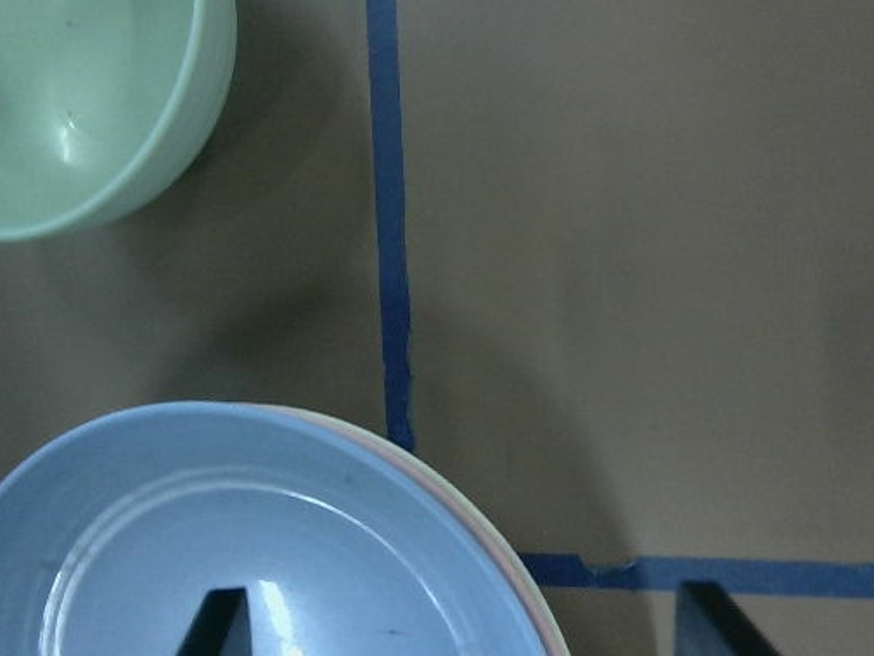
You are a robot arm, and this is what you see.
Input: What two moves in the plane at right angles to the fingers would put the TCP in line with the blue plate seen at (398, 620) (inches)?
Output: Left by 0.5 inches, down by 1.8 inches
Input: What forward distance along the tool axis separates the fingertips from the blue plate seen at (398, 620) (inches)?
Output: Around 3.4 inches
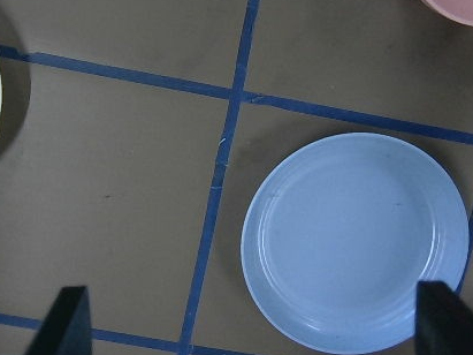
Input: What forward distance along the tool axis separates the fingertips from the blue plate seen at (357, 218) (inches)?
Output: Around 12.6 inches
